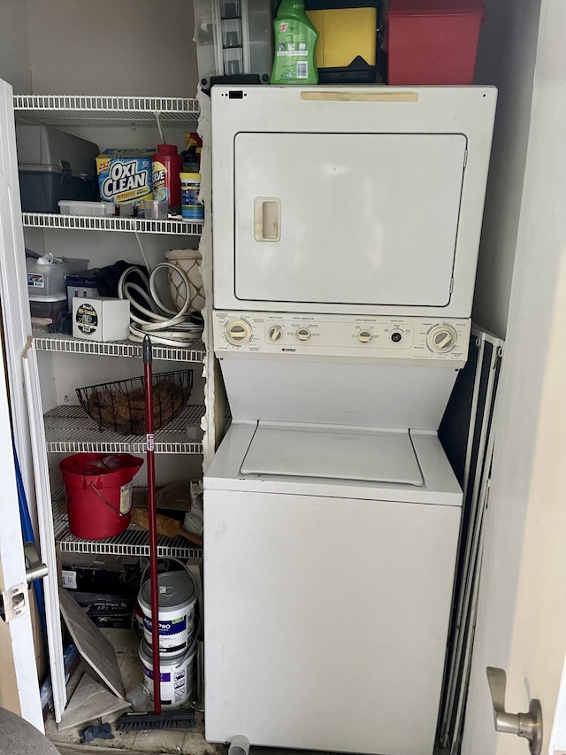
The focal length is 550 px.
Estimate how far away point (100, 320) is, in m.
1.83
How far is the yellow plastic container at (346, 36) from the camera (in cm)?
152.8
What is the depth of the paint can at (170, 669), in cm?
186.0
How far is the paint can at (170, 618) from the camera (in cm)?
187.5
